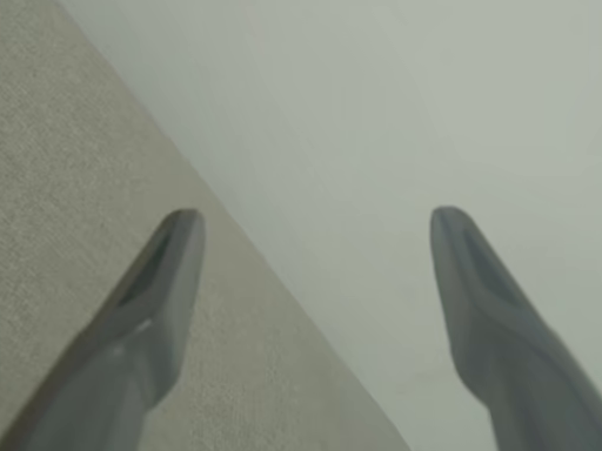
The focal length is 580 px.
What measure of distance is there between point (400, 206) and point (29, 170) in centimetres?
50.7

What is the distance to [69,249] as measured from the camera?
0.943 ft

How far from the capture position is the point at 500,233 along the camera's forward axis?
2.485ft

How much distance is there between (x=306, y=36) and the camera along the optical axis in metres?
0.581

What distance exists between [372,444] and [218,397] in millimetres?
282

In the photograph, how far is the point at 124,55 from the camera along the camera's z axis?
584 mm

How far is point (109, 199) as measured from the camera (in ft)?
1.106

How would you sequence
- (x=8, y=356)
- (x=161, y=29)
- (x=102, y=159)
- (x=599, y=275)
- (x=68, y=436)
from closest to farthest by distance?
(x=68, y=436) < (x=8, y=356) < (x=102, y=159) < (x=161, y=29) < (x=599, y=275)

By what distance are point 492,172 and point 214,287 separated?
1.396 feet

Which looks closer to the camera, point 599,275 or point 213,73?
point 213,73

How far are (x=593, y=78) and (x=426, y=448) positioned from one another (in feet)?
2.387

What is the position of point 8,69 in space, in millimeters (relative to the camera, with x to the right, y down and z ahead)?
(-153, -82, 304)

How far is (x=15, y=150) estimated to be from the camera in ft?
0.919

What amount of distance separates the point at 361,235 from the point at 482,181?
0.168 m

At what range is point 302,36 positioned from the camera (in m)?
0.581

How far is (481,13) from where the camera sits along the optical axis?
573 millimetres

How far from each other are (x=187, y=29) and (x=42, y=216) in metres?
0.349

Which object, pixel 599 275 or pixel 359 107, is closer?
pixel 359 107

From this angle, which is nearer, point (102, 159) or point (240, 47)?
point (102, 159)

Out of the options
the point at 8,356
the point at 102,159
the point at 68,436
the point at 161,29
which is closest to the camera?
the point at 68,436

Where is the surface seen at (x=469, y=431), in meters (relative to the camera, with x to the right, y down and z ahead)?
(0.301, 0.369, 1.040)

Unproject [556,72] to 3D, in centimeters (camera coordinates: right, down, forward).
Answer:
(28.5, -17.2, 61.7)

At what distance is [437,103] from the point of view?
635mm
